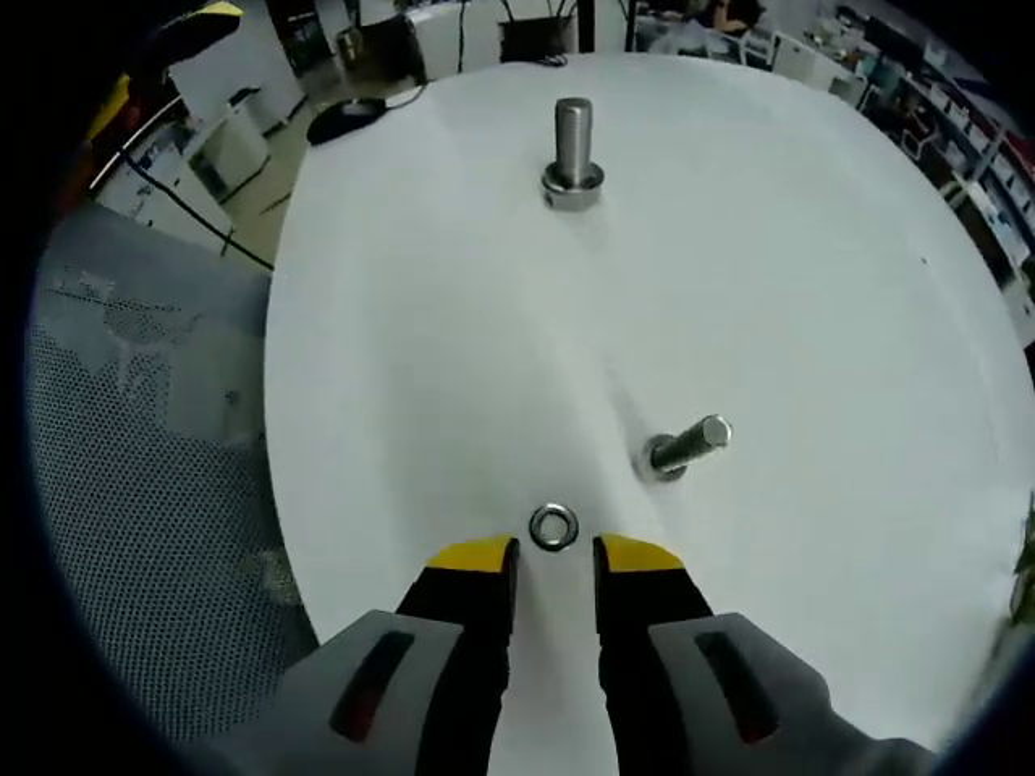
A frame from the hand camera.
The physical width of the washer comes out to 0.019 m.
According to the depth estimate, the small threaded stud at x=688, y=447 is 0.089 m from the camera.
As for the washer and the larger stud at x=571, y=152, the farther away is the larger stud.
